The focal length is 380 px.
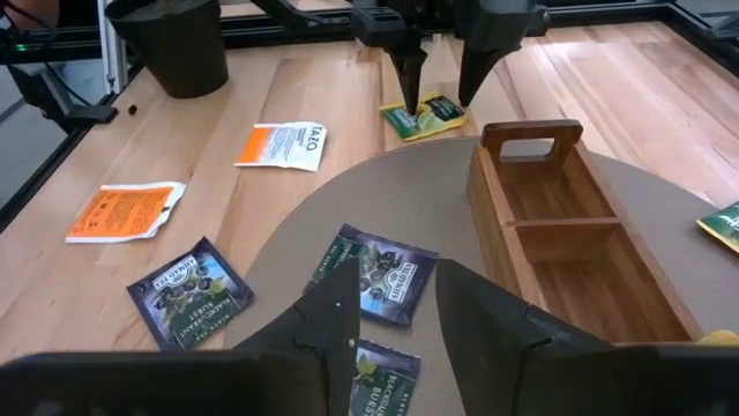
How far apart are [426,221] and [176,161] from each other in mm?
254

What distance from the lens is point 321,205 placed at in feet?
1.029

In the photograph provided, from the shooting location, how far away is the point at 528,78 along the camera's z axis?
1.413 ft

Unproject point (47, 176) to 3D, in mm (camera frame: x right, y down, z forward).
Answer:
(-315, -32, 365)

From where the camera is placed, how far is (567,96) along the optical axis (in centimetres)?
40.2

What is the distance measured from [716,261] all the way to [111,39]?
651 mm

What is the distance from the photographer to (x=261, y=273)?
10.66 inches

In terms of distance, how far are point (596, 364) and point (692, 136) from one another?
41.3 cm

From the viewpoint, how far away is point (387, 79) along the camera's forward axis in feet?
1.470

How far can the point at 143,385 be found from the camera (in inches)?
1.37

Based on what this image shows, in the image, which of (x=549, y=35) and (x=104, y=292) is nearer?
(x=104, y=292)

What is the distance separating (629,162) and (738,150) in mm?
97

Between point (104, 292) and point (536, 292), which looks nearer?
point (536, 292)

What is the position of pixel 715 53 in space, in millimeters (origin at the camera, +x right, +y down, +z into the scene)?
(400, -179, 429)

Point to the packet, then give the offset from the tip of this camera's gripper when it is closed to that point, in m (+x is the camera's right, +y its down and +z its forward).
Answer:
[424,116], offset (0.047, -0.114, 0.276)

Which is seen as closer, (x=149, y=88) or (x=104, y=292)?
(x=104, y=292)

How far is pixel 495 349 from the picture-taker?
0.070 m

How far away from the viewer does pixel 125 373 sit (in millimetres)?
34
